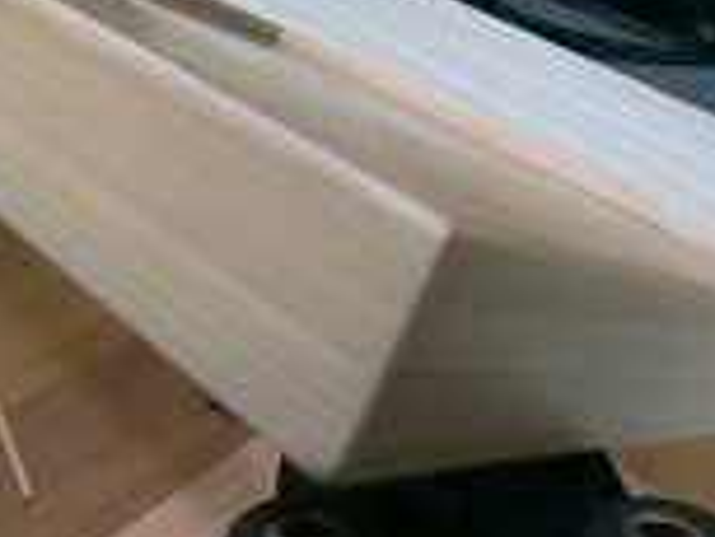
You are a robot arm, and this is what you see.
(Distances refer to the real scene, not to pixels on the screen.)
### Estimate the distance that separates the point at (380, 506) and the point at (128, 375).
About 188 millimetres apart.

### Tell me if the point at (44, 422) is farther away than the point at (460, 49). (yes/no)
No.

### how far away is the point at (81, 445) from the camera in this shot
Close to 256 millimetres.

### what is distance between the point at (44, 422) and the point at (460, 49)
329 millimetres

### I want to know how far the point at (572, 128) is from the camera.
It's about 450 millimetres away.

